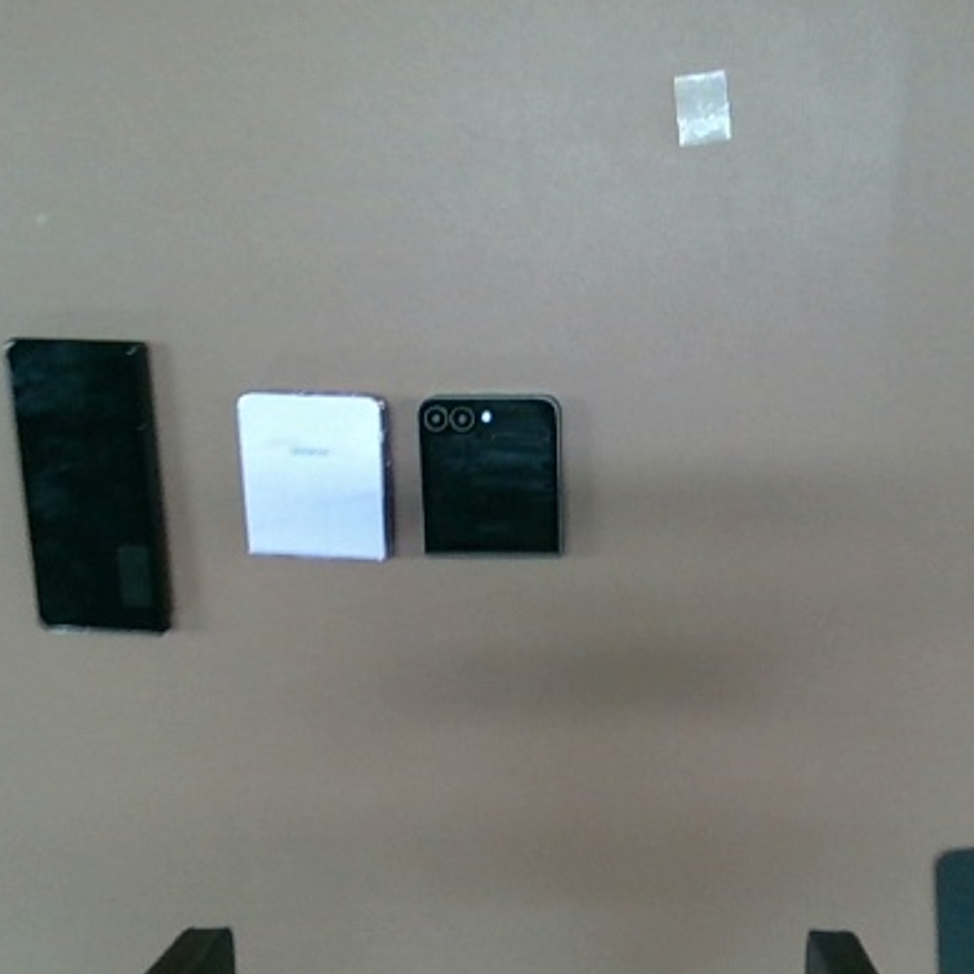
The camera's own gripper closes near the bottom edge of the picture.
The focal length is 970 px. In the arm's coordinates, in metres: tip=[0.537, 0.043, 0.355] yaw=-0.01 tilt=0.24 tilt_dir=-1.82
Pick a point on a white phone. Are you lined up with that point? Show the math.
White phone: at (313, 473)
Where the gripper would land: (601, 487)
Offset right in the image ≈ -0.148 m
Offset up in the image ≈ 0.012 m
Image right, in the arm's axes = (cos(yaw), sin(yaw)) = (cos(-0.01), sin(-0.01)) = (1.000, -0.010)
Image up, in the arm's axes = (-sin(yaw), cos(yaw)) = (0.010, 1.000)
Move = offset right · image right + offset up · image up = -0.148 · (1.000, -0.010) + 0.012 · (0.010, 1.000) = (-0.148, 0.013) m
New position = tip + move = (0.537, 0.043) + (-0.148, 0.013) = (0.389, 0.056) m
Length of the move = √((-0.148)² + 0.013²) = 0.149 m
Lined up (within 0.02 m)? 0.149 ≥ 0.02, so no
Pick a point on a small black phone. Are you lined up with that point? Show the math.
Small black phone: at (493, 473)
Where the gripper would land: (601, 487)
Offset right in the image ≈ -0.057 m
Offset up in the image ≈ 0.008 m
Image right, in the arm's axes = (cos(yaw), sin(yaw)) = (cos(-0.01), sin(-0.01)) = (1.000, -0.010)
Image up, in the arm's axes = (-sin(yaw), cos(yaw)) = (0.010, 1.000)
Move = offset right · image right + offset up · image up = -0.057 · (1.000, -0.010) + 0.008 · (0.010, 1.000) = (-0.057, 0.009) m
New position = tip + move = (0.537, 0.043) + (-0.057, 0.009) = (0.480, 0.052) m
Length of the move = √((-0.057)² + 0.009²) = 0.058 m
Lined up (within 0.02 m)? 0.058 ≥ 0.02, so no
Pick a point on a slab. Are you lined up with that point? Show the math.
Slab: at (88, 485)
Where the gripper would land: (601, 487)
Offset right in the image ≈ -0.273 m
Offset up in the image ≈ 0.005 m
Image right, in the arm's axes = (cos(yaw), sin(yaw)) = (cos(-0.01), sin(-0.01)) = (1.000, -0.010)
Image up, in the arm's axes = (-sin(yaw), cos(yaw)) = (0.010, 1.000)
Move = offset right · image right + offset up · image up = -0.273 · (1.000, -0.010) + 0.005 · (0.010, 1.000) = (-0.273, 0.008) m
New position = tip + move = (0.537, 0.043) + (-0.273, 0.008) = (0.264, 0.051) m
Length of the move = √((-0.273)² + 0.008²) = 0.273 m
Lined up (within 0.02 m)? 0.273 ≥ 0.02, so no
